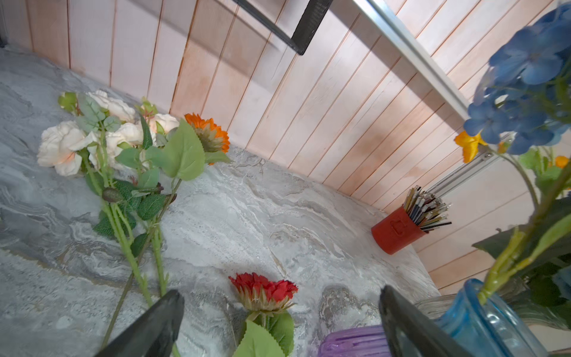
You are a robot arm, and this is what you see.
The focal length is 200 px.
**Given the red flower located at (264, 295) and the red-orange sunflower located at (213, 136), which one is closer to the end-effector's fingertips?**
The red flower

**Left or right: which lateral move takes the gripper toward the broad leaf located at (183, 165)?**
Left

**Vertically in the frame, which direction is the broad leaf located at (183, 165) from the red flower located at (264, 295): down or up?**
Up

